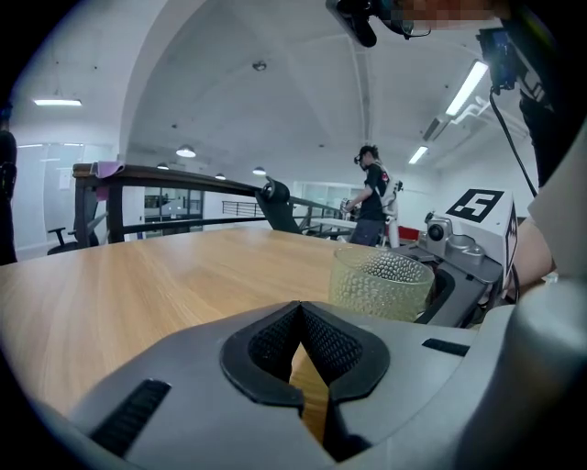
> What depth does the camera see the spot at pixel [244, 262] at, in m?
The camera is 0.306 meters from the spot at pixel [244, 262].
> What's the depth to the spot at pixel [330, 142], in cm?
Estimated at 414.5 centimeters.
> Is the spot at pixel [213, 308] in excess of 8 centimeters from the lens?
yes
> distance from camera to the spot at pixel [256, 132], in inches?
Approximately 144.0 inches.
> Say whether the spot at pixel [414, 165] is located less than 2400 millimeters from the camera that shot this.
no
